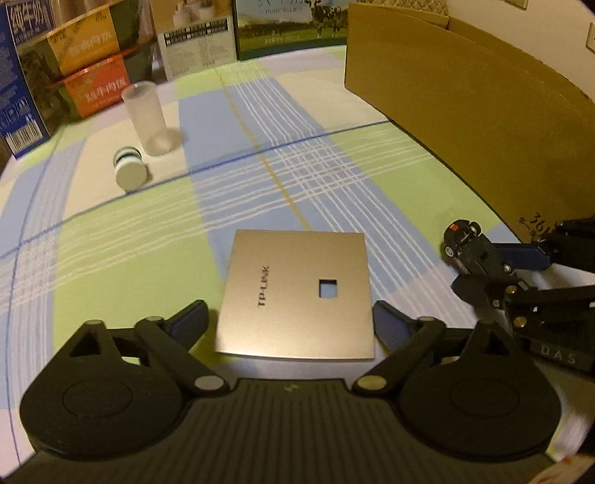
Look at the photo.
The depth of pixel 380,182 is 23.2 cm.
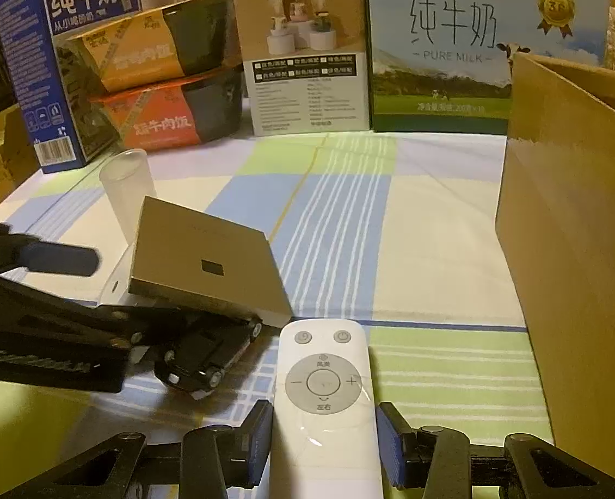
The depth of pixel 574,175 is 13.4 cm.
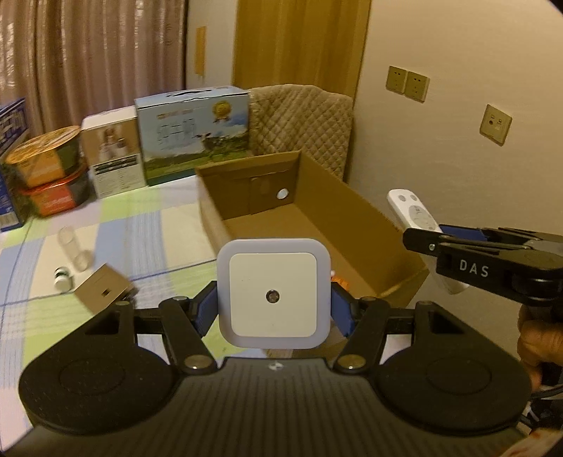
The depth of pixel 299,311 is 13.3 cm.
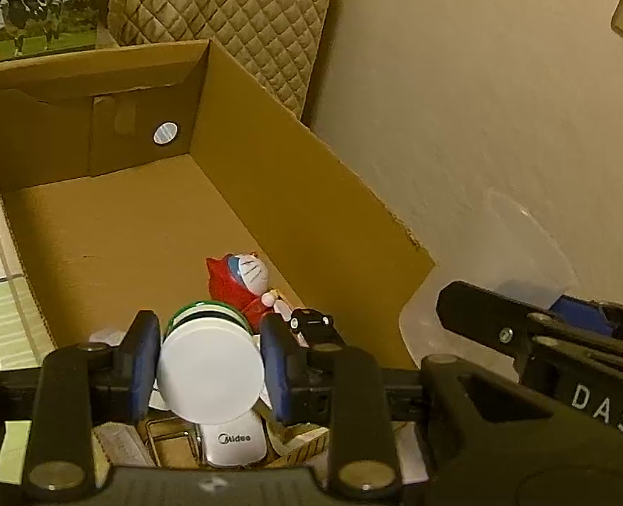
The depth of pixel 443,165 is 88.2 cm.
